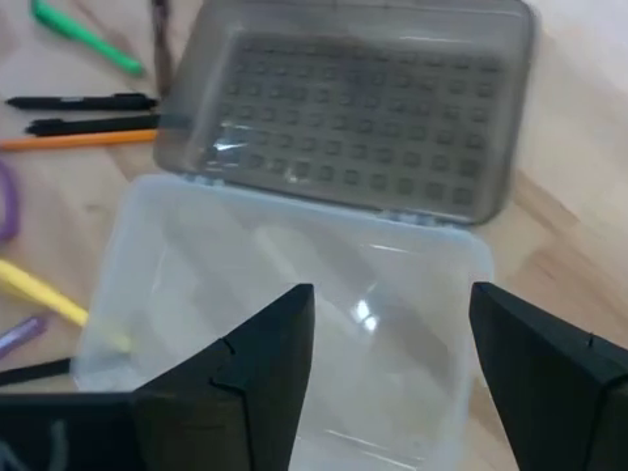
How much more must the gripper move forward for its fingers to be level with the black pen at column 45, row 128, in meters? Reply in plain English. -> Counting only the direction the gripper points, the black pen at column 45, row 128 is ahead of the jaw tips by 0.239 m.
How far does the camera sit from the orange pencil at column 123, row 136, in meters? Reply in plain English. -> The orange pencil at column 123, row 136 appears at a camera distance of 0.311 m.
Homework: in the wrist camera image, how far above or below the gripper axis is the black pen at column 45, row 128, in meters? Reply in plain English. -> The up/down move of the end effector in its own frame that lines it up with the black pen at column 45, row 128 is 0.018 m up.
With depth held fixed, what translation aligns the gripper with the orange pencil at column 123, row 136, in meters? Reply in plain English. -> Pointing the fingers straight at the orange pencil at column 123, row 136 calls for a shift of 0.186 m left and 0.014 m up.
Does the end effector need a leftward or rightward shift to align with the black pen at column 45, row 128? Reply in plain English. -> To line up with the black pen at column 45, row 128, the gripper must shift left.
